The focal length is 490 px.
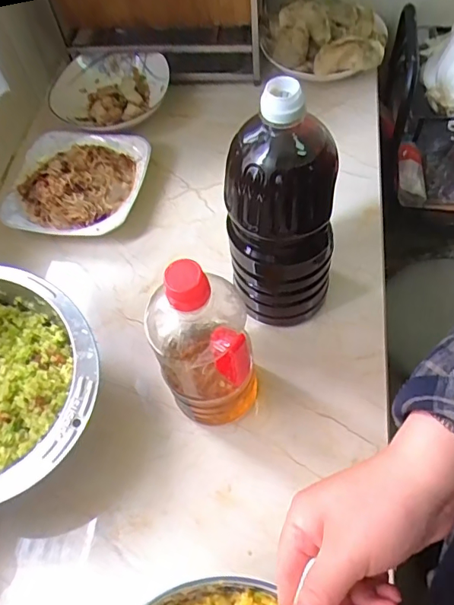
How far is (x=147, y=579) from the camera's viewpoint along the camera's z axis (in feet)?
1.509

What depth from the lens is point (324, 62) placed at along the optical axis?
2.597 ft

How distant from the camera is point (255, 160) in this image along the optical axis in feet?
1.296

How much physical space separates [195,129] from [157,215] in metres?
0.216

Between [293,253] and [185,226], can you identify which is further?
[185,226]

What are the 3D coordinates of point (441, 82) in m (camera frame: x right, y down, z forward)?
(0.380, -0.390, 0.864)

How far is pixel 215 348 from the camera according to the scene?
0.403m

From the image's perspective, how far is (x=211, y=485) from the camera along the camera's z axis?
1.633 feet

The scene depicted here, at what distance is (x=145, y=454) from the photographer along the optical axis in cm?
52.2

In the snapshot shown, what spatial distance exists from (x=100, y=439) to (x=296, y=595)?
30.9 centimetres

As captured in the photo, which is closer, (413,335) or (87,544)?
(87,544)

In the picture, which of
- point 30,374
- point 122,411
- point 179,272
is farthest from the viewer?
point 122,411

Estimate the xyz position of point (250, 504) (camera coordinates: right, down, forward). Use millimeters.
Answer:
(24, 201, 486)

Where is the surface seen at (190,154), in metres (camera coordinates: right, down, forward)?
(-0.058, -0.235, 0.778)

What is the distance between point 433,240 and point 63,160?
0.789 m

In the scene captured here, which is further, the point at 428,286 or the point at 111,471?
the point at 428,286

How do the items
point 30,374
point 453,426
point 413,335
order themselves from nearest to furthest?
1. point 453,426
2. point 30,374
3. point 413,335

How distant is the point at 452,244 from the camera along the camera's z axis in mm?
1108

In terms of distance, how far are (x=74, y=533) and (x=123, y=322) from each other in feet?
0.802

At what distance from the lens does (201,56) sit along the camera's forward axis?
83.8 centimetres

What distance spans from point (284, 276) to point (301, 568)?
275mm

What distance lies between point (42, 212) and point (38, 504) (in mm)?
384

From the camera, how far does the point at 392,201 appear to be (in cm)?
92.0
